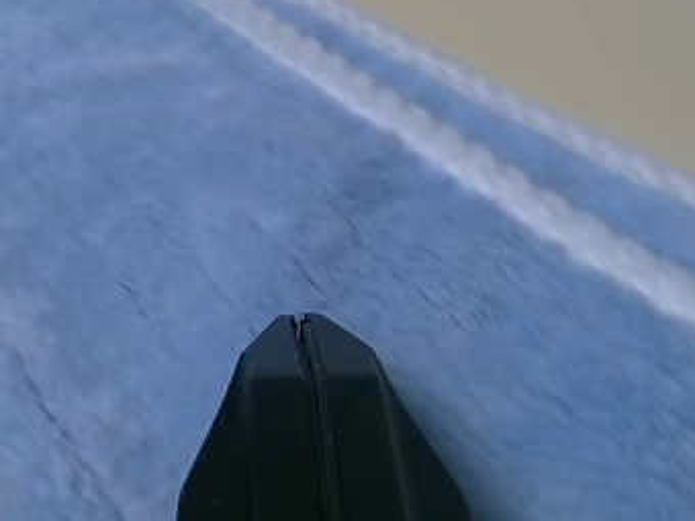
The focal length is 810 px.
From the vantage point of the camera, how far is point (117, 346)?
0.154 m

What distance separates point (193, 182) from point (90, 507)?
71 mm

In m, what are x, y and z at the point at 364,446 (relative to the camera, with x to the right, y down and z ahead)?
(0.002, 0.022, 0.094)

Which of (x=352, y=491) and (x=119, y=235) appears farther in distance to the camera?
(x=119, y=235)

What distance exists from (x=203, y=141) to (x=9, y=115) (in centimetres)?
5.1

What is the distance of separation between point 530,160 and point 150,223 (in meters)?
0.078

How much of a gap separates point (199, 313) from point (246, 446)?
0.213 feet

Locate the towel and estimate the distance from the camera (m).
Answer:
(3, 115), 0.186 m

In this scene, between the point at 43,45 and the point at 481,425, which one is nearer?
the point at 481,425

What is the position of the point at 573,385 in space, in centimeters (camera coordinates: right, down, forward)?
(3.8, 2.1, 14.2)

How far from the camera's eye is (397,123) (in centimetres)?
17.2

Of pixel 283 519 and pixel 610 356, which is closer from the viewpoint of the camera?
pixel 283 519

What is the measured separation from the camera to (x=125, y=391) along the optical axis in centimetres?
14.9

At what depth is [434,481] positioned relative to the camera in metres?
0.092

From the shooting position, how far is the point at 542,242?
6.08 inches

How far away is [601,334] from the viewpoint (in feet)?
0.478

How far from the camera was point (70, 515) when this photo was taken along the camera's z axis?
5.42 inches

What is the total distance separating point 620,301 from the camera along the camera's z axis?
0.148 m
